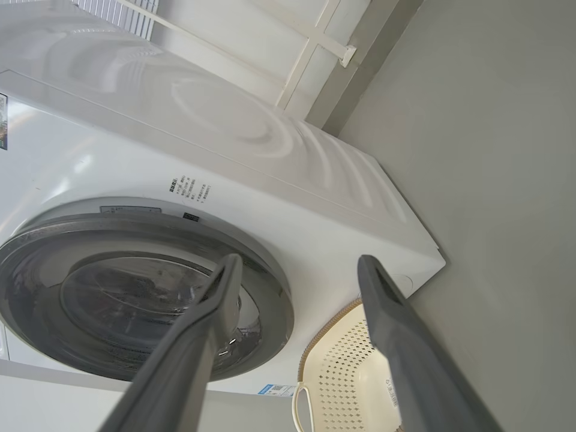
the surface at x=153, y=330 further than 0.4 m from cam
Yes.

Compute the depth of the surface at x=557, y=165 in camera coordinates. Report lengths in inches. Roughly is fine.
17 in.

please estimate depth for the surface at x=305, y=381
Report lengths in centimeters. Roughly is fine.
60 cm.

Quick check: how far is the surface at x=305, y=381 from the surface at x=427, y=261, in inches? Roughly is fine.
14 in.

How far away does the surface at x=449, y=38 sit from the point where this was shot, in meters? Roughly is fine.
0.79 m.

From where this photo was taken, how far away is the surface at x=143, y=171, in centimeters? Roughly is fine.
36 cm.

